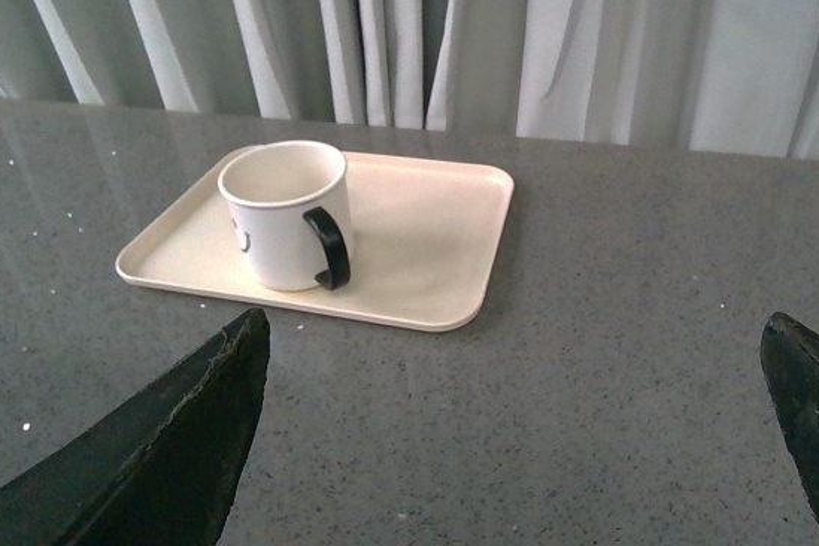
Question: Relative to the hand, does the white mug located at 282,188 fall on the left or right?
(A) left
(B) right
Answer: (A) left

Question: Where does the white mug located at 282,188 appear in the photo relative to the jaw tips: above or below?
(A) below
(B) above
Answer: (B) above

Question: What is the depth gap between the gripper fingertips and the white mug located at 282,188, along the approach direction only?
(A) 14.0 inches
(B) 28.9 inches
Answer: (A) 14.0 inches

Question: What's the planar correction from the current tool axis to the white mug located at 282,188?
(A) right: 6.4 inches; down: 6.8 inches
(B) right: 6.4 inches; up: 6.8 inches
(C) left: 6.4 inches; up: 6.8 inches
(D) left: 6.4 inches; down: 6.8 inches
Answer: (D) left: 6.4 inches; down: 6.8 inches

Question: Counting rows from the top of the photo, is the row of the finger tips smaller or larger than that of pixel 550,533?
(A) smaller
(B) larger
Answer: (A) smaller

